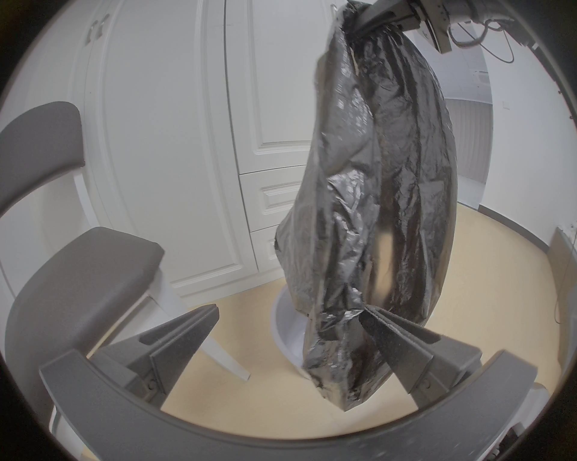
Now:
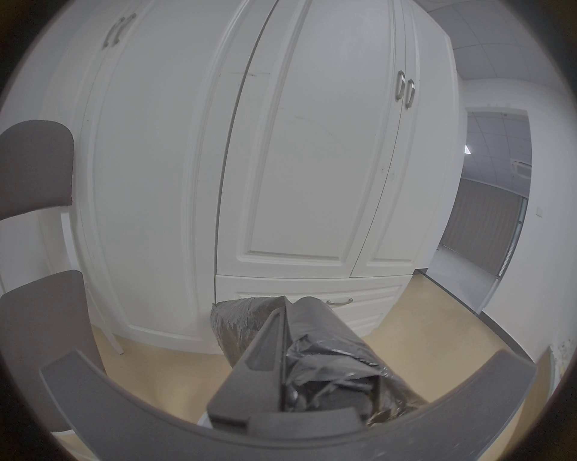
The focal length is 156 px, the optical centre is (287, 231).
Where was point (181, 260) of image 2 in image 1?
[205, 169]
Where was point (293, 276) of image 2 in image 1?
[302, 162]
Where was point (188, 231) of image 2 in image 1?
[208, 139]
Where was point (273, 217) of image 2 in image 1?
[273, 111]
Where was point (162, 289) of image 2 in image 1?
[191, 212]
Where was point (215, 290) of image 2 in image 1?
[241, 191]
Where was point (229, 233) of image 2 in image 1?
[242, 131]
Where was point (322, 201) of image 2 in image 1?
[304, 95]
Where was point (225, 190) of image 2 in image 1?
[232, 97]
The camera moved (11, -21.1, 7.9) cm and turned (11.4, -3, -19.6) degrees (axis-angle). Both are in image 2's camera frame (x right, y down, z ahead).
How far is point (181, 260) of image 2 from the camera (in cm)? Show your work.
Same point in image 1: (205, 169)
Lens distortion: too large to triangulate
Estimated depth ≈ 31.9 cm
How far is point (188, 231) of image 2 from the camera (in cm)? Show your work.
Same point in image 1: (208, 139)
Lens distortion: too large to triangulate
Estimated depth ≈ 30.1 cm
